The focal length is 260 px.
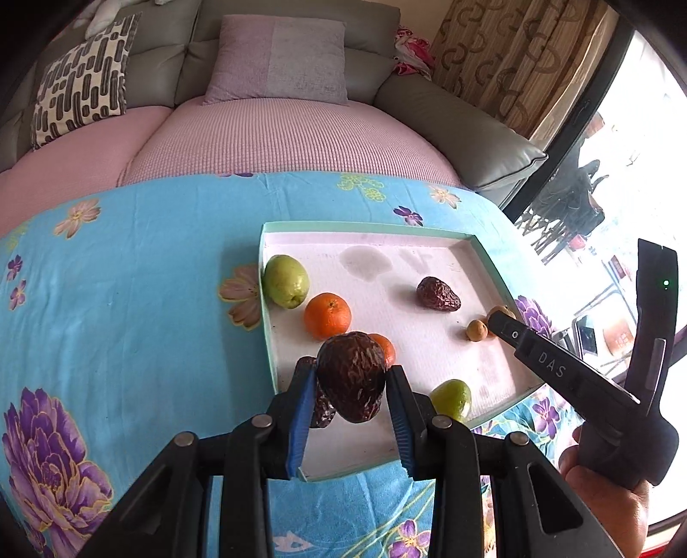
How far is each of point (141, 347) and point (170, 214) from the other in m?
0.170

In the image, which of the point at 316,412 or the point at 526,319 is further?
the point at 526,319

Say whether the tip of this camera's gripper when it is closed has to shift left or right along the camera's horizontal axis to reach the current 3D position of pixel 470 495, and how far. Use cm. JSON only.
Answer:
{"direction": "right", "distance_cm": 3.0}

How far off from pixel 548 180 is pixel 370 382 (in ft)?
4.030

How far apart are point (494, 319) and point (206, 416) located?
0.237 m

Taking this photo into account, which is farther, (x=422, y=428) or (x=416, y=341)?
(x=416, y=341)

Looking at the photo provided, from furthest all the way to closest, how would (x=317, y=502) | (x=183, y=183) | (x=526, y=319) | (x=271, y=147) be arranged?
(x=271, y=147), (x=526, y=319), (x=183, y=183), (x=317, y=502)

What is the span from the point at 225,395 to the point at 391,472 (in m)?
0.145

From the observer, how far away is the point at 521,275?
14.98 inches

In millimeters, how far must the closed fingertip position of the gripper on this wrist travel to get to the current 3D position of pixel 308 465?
97

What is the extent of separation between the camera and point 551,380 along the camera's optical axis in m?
0.099

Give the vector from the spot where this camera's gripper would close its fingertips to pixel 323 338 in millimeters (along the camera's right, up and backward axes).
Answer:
(-20, 6, -82)

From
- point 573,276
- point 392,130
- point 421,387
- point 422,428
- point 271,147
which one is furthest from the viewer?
point 573,276

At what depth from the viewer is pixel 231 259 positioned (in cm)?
24.6

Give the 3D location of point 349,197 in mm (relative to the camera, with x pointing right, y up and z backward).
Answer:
(1, 151, -357)

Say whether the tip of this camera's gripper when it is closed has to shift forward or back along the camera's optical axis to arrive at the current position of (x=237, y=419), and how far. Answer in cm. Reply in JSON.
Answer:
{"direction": "forward", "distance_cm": 3.8}

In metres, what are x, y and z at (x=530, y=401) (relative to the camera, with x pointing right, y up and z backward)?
(0.228, -0.124, -0.256)

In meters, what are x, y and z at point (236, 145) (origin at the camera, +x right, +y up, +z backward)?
(-0.194, 0.273, -0.368)

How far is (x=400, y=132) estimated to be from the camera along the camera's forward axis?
0.569 meters

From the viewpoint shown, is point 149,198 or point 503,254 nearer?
point 149,198

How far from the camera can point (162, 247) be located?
0.744ft

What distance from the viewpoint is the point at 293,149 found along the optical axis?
0.400 metres

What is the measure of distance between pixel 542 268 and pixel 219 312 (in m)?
0.557

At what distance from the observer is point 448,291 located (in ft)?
0.872

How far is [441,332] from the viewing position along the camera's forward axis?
0.269 metres

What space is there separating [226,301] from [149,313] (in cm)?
7.8

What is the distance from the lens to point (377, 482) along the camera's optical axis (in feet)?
0.563
